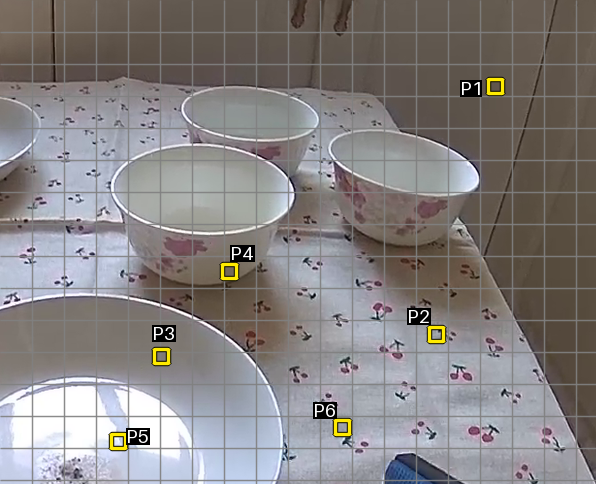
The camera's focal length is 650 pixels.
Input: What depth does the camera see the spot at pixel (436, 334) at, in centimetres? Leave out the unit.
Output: 39.4
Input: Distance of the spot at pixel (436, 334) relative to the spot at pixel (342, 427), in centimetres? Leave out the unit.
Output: 10.2
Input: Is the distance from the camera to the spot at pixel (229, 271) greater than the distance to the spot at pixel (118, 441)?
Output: yep
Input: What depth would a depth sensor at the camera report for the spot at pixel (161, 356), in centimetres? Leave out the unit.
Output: 32.0
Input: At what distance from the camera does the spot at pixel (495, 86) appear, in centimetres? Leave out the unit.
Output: 101.6
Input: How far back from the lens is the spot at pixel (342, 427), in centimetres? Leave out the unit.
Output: 32.2
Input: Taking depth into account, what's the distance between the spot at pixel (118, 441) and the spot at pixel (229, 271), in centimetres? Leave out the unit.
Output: 13.3
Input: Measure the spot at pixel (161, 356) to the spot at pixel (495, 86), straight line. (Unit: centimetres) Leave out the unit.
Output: 85.4
